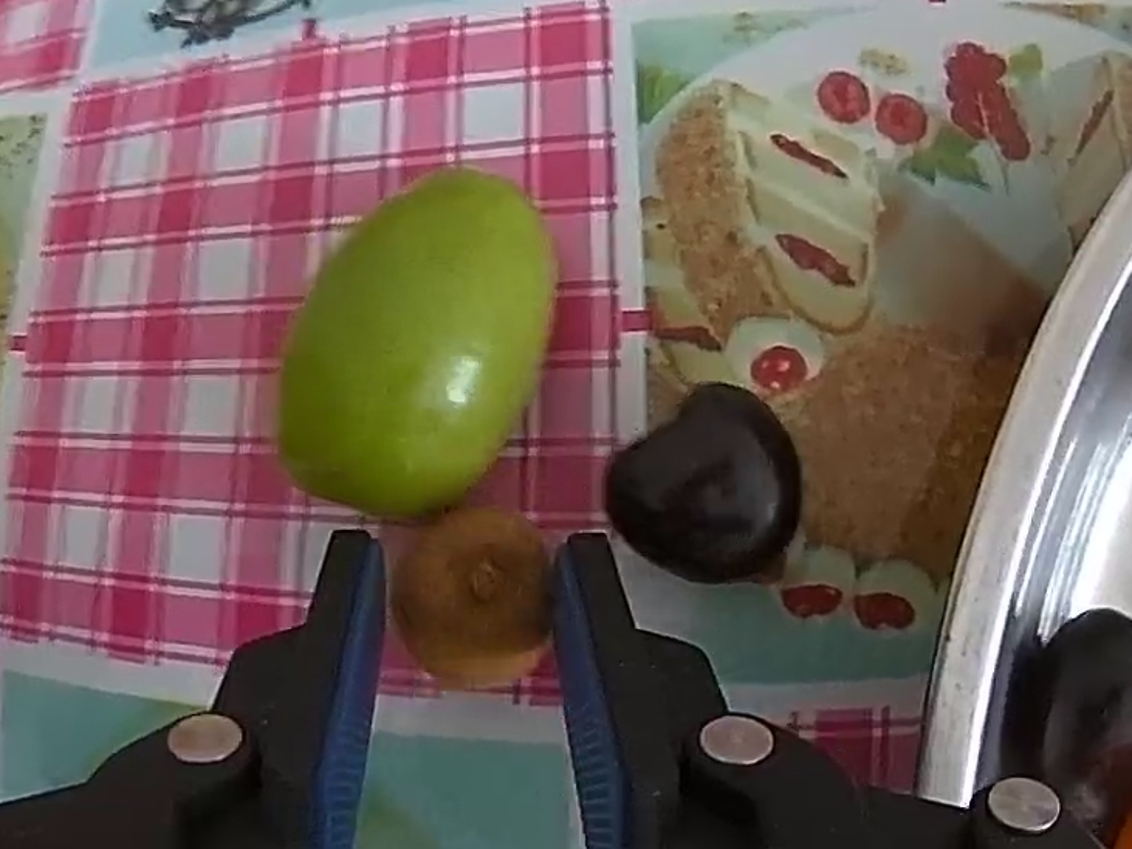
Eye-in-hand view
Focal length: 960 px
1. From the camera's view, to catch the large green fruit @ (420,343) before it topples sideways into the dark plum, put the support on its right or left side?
right
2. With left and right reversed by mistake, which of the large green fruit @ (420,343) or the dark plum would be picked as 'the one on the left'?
the dark plum
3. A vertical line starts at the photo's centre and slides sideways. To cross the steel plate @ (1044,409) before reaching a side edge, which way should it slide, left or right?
right
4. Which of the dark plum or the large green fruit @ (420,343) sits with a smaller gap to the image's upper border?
the large green fruit
